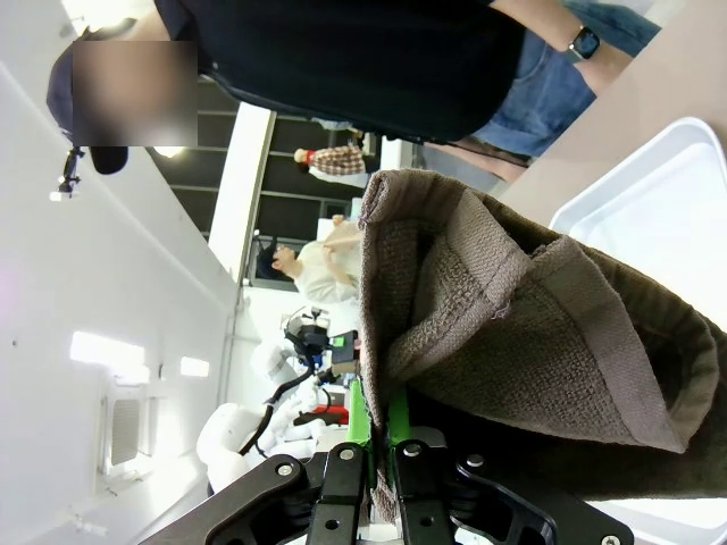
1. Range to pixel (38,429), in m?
Roughly 1.568 metres from the viewpoint.
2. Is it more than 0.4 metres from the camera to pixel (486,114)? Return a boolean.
True
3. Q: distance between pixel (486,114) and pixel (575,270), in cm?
They're about 62.8 centimetres apart.
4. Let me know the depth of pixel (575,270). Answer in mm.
Maybe 109 millimetres.
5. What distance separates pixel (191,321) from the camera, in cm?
I'd say 394.0 centimetres.
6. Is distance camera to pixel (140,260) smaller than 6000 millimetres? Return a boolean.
True
